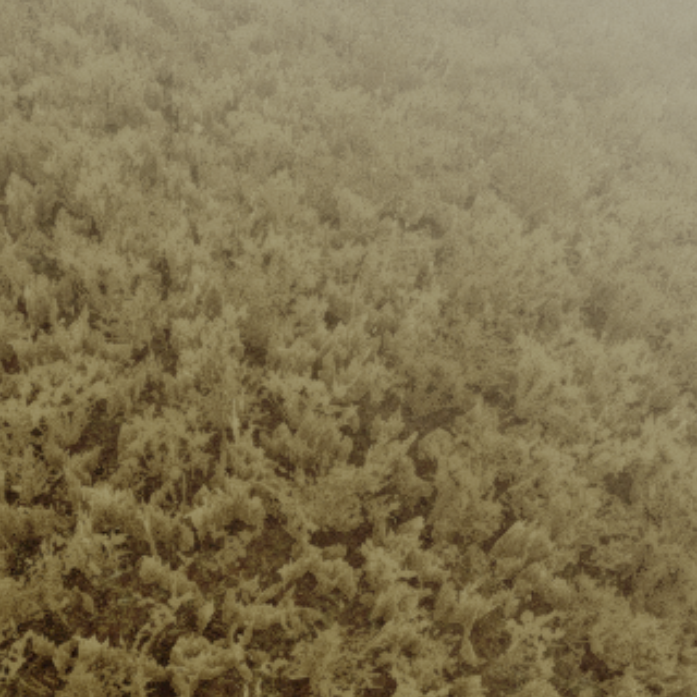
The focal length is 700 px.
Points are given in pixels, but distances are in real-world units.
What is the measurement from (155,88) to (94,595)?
5.60 m

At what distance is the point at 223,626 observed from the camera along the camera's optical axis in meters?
3.95

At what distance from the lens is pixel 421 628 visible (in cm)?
410

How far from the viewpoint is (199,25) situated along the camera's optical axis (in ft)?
27.8

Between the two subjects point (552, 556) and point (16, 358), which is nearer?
point (552, 556)

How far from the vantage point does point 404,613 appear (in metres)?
3.99

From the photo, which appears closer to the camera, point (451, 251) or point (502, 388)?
point (502, 388)

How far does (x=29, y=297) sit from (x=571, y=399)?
4.25 metres

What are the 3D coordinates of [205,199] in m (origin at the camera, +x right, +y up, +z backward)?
(-1.31, 1.30, -6.55)

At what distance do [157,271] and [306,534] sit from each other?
8.97ft

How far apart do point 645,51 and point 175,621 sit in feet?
34.5

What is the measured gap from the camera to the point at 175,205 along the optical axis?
6.44 m

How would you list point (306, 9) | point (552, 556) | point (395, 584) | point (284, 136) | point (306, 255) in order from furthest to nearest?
1. point (306, 9)
2. point (284, 136)
3. point (306, 255)
4. point (552, 556)
5. point (395, 584)

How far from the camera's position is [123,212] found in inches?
225

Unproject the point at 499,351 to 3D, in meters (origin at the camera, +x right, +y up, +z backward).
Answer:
(1.24, -0.07, -5.88)

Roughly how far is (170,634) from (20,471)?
1338mm

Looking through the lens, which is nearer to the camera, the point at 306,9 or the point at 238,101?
the point at 238,101

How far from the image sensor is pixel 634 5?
1248 cm

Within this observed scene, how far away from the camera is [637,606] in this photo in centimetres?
450

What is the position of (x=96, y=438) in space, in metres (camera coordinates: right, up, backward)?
(-1.74, -0.64, -4.69)

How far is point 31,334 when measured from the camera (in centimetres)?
515

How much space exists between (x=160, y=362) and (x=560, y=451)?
303 cm

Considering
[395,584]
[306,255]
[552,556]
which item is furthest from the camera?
[306,255]
